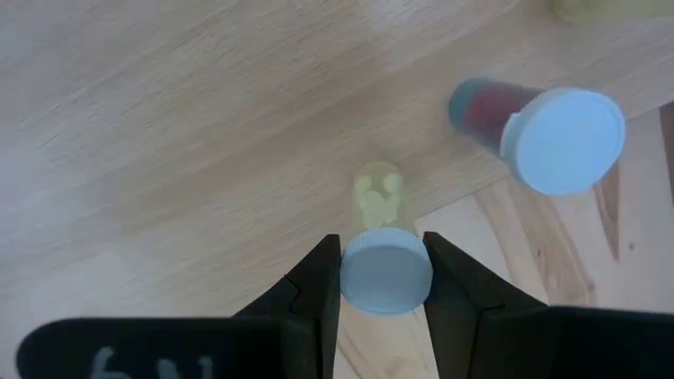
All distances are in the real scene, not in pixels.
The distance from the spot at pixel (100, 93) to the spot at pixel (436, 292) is 0.14 m.
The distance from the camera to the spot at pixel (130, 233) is 0.16 m.
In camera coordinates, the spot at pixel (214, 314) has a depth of 0.18 m.
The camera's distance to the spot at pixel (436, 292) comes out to 0.07 m.
